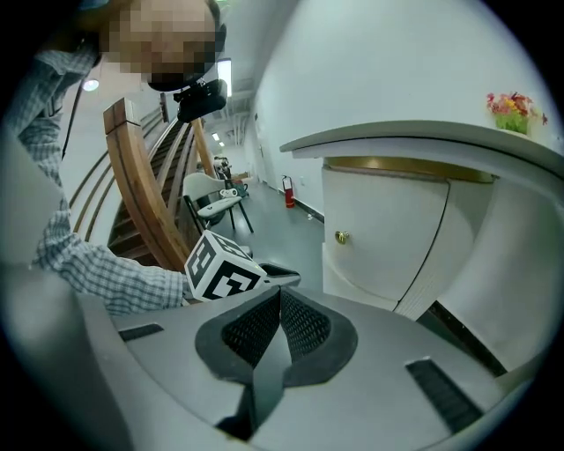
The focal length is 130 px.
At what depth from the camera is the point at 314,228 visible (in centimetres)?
150.0

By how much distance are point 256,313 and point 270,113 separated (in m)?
2.704

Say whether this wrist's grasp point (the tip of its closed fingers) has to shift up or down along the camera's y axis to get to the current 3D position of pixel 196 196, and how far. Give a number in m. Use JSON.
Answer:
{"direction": "up", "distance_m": 0.342}

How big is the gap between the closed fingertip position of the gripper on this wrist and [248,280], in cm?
5.6

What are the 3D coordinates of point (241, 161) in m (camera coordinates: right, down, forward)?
(-1.500, -2.243, 4.495)

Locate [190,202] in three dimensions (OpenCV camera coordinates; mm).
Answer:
(-860, -195, 1092)

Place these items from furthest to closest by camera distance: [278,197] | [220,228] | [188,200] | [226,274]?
[278,197]
[220,228]
[188,200]
[226,274]

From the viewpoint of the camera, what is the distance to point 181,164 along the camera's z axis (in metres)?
1.200

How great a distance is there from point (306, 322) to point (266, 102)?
2.887m

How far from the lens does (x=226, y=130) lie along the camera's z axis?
3.907m

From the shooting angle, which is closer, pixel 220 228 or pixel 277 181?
pixel 220 228

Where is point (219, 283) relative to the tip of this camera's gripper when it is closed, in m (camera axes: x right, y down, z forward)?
(-0.062, 0.013, 0.024)

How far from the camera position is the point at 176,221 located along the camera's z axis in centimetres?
102.8

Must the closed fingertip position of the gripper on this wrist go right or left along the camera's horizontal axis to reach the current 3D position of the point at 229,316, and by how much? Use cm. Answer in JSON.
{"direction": "left", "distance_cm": 2.1}

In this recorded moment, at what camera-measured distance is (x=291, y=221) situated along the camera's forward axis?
172.9 cm

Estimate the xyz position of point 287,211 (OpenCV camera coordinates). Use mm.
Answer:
(71, -171, 2016)

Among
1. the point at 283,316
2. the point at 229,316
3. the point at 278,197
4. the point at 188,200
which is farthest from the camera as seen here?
the point at 278,197

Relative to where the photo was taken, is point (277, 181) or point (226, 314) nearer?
point (226, 314)

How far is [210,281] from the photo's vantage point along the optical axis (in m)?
0.125

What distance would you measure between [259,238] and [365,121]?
139.4cm

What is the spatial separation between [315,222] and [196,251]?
5.082ft

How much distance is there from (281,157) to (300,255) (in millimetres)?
1747

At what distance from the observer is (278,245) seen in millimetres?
1330

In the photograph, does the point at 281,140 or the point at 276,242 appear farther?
the point at 281,140

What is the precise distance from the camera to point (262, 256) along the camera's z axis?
1.209 metres

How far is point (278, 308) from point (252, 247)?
131.6 cm

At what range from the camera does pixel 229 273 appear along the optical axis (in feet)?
0.439
